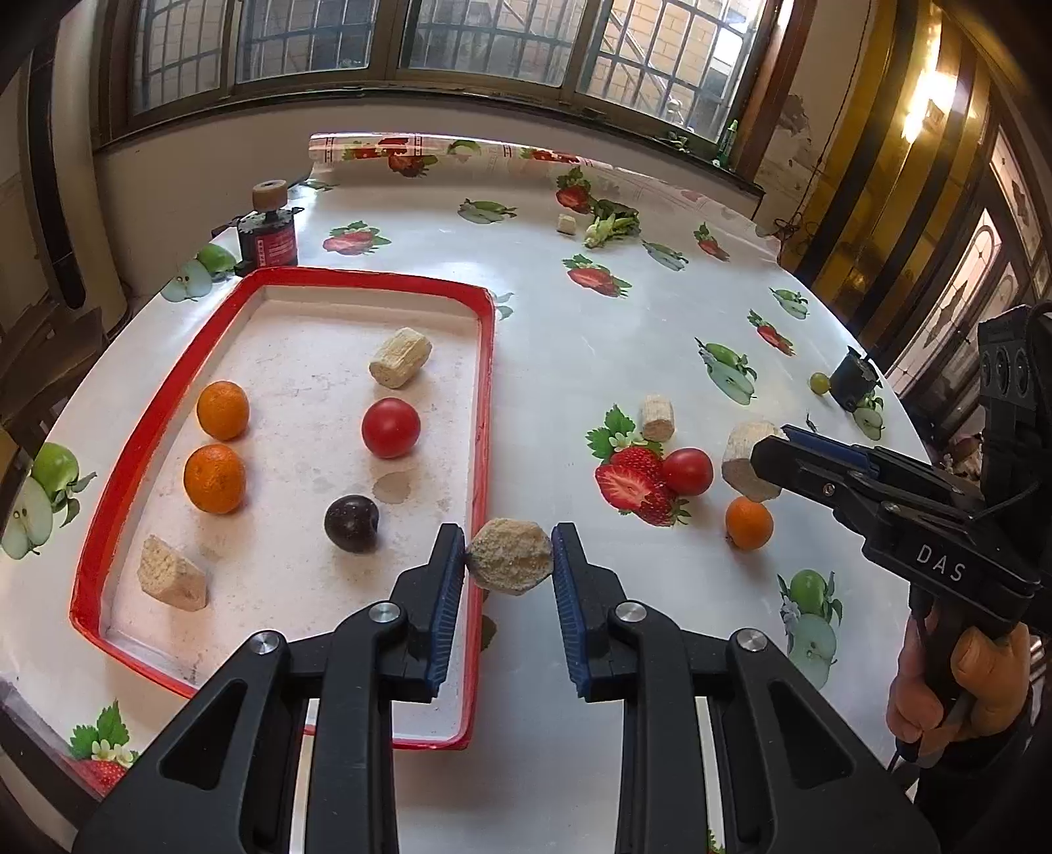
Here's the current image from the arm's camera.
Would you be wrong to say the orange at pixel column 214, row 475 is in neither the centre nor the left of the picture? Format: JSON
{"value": "yes"}

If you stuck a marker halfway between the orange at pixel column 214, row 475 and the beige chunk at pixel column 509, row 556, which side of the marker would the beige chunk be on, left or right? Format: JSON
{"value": "right"}

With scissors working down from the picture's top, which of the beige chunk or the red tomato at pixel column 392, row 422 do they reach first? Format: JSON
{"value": "the red tomato"}

